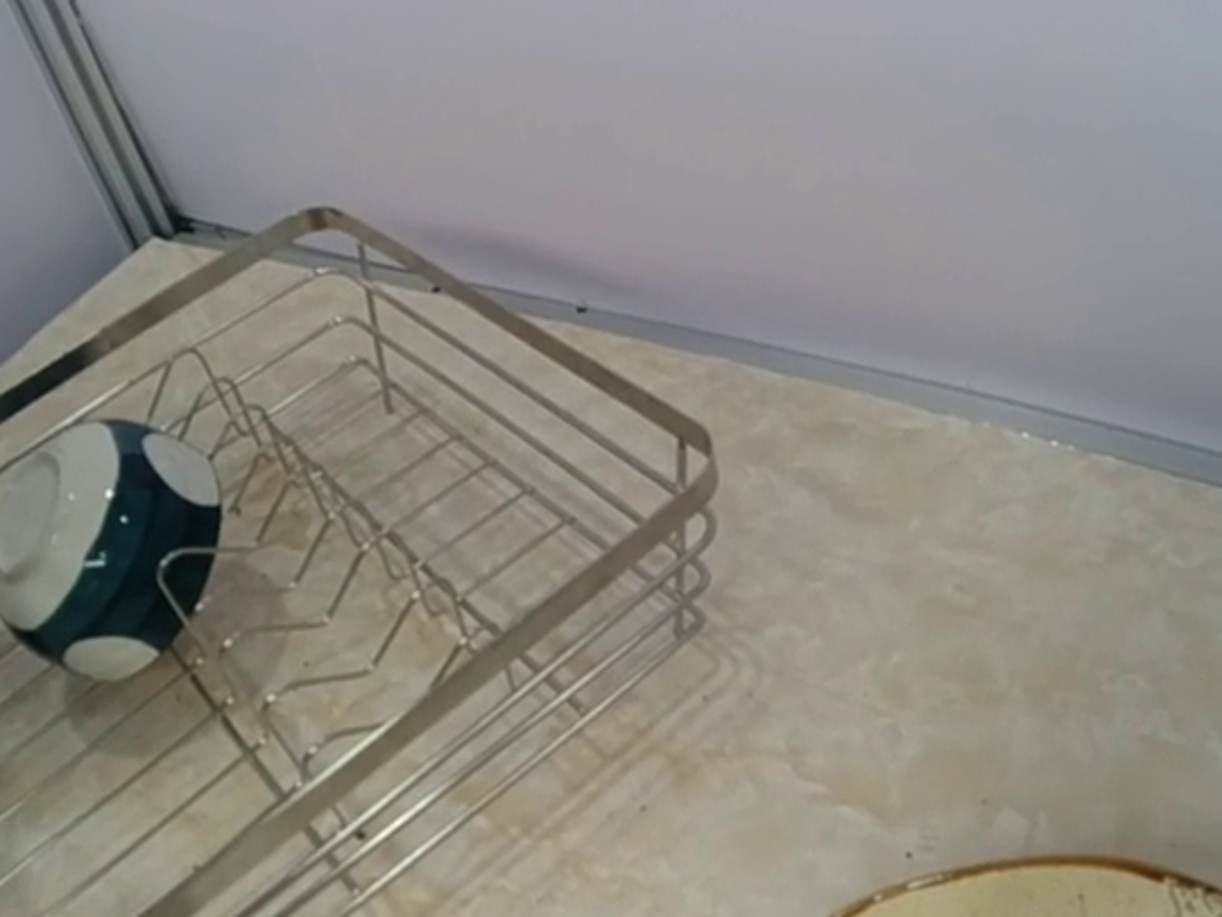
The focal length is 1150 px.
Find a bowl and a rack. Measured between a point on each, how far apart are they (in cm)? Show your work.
Bowl: pixel (114, 496), depth ~ 43.9 cm
Rack: pixel (467, 521), depth ~ 55.5 cm
Difference in the image plane ~ 12.8 cm
Depth difference = 55.5 - 43.9 = 11.6 cm
Total distance = sqrt(difference in the image plane**2 + depth difference**2) = sqrt(12.8**2 + 11.6**2) = 17.3 cm
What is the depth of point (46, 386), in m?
0.520
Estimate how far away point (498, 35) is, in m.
0.563
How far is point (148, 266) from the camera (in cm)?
80.5
